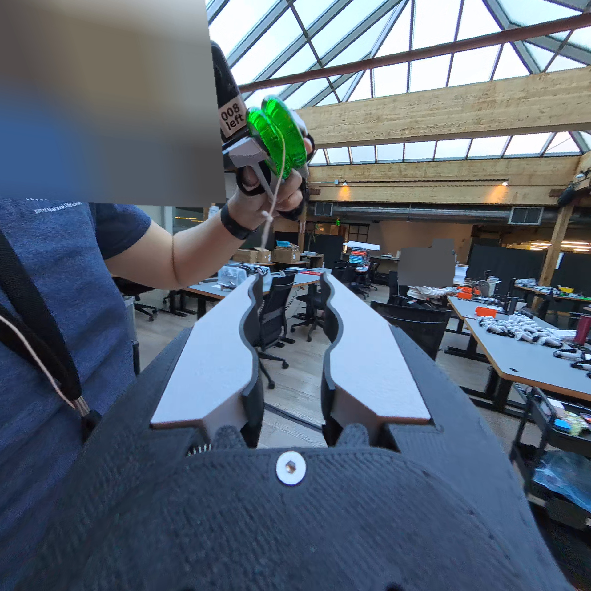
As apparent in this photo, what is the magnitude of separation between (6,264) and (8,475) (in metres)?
0.135

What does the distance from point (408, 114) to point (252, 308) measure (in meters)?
4.495

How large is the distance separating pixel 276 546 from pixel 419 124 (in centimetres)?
448.8

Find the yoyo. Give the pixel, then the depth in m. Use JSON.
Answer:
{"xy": [277, 137], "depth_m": 0.183}

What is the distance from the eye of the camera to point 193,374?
75mm

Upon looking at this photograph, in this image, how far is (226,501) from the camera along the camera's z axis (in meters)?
0.046

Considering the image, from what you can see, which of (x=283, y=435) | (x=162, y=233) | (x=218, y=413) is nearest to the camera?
(x=218, y=413)

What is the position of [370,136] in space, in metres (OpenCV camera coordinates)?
(1.125, -2.376, 3.706)

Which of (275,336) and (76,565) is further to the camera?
(275,336)

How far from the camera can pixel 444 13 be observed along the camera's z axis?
470.3cm

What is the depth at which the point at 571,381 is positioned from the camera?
1183 millimetres

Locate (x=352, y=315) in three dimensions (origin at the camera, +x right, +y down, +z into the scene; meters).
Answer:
(0.023, 0.008, 0.099)

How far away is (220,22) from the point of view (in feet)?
13.074

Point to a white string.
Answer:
[268,216]

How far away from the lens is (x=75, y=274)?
9.02 inches

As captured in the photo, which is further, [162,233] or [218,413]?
[162,233]

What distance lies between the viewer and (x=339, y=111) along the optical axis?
3.840 metres

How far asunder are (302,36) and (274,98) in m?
6.553

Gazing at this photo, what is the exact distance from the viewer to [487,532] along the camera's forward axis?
0.139ft
